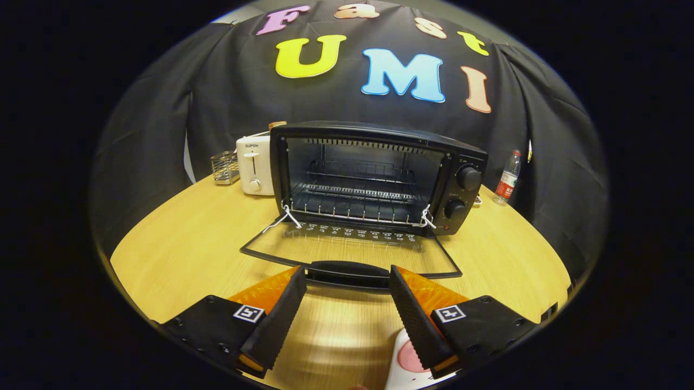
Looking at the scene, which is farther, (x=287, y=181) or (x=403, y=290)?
(x=287, y=181)

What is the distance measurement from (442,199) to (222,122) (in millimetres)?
921

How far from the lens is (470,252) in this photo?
257mm

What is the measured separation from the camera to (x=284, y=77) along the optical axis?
51.9cm

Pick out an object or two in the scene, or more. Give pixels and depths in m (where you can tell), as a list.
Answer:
- small wire basket (225, 167)
- white plate (398, 374)
- door handle (347, 272): 0.148 m

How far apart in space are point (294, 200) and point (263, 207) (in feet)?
0.378

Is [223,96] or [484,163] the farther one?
[223,96]

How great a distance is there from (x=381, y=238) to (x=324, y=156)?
296 millimetres

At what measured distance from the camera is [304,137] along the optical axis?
221 millimetres

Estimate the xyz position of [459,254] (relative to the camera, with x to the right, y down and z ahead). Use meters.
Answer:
(0.186, 0.104, 0.254)

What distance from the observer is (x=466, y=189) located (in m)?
0.235

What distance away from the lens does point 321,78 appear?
1.742 feet

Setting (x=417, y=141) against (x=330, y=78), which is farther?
(x=330, y=78)

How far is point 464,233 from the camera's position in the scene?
1.010 feet

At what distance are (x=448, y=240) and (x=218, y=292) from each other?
0.387 metres

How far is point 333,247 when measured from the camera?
0.260 m

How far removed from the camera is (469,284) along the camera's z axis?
0.636 feet

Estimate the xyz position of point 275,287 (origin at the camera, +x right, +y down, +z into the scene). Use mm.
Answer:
(-51, 66, 99)
